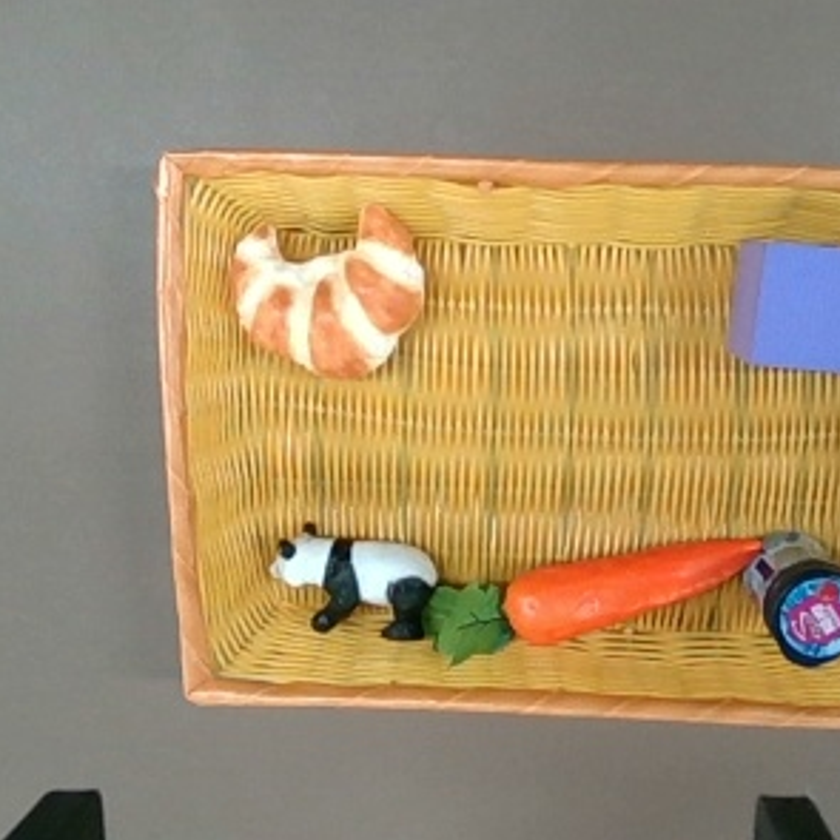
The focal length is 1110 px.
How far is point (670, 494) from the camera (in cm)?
61.7
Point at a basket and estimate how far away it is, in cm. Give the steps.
Pixel: (562, 411)
Endpoints: (549, 714), (562, 165)
Apparent size = sqrt((562 - 549)**2 + (714 - 165)**2) = 549 px
Physical size ~ 28.0 cm
Depth = focal length * physical size / apparent size = 1110 * 28.0 / 549 = 56.6 cm
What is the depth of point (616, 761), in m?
0.645
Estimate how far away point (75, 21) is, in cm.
59.4
